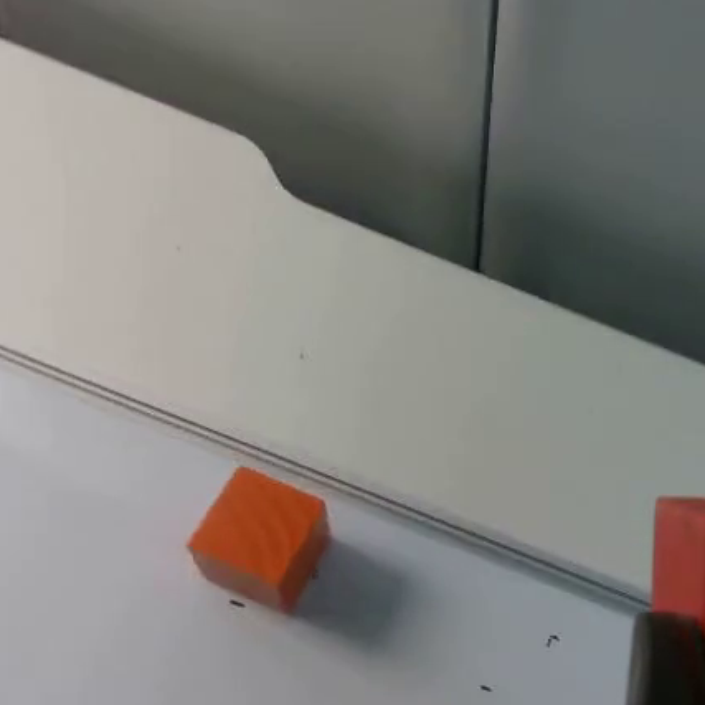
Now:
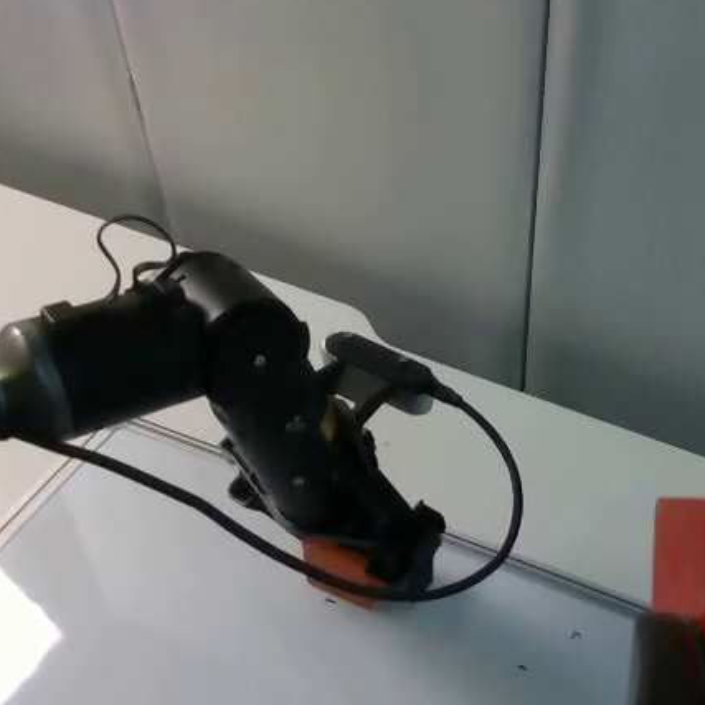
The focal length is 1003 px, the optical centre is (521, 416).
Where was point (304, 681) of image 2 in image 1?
out of view
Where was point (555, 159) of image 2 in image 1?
out of view
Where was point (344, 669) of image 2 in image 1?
[258, 700]
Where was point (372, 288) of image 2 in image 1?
[273, 116]
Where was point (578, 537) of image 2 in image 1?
[554, 492]
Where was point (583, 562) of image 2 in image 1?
[561, 528]
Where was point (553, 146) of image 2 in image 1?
out of view
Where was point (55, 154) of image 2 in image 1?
out of view
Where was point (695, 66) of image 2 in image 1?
out of view
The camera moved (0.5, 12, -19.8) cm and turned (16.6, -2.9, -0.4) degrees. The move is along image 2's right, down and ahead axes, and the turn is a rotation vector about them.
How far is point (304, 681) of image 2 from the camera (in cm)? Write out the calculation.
Match in image 1: out of view, so can't triangulate
Depth: about 64.6 cm
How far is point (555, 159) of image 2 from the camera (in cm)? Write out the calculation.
Match in image 1: out of view, so can't triangulate
Depth: about 73.6 cm
